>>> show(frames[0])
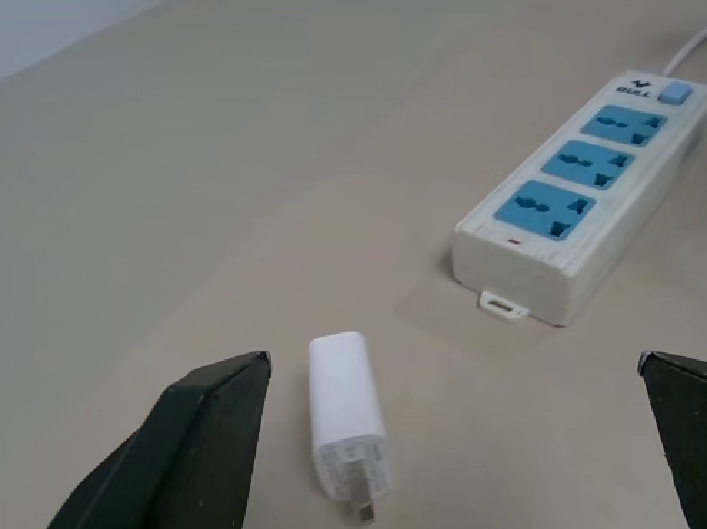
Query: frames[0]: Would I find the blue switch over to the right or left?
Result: right
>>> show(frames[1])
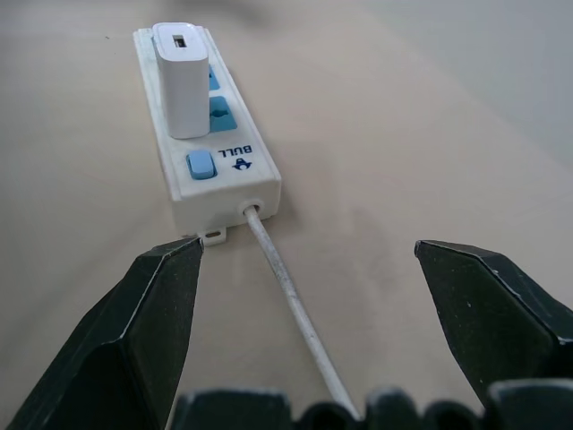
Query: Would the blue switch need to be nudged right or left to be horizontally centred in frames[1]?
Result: right
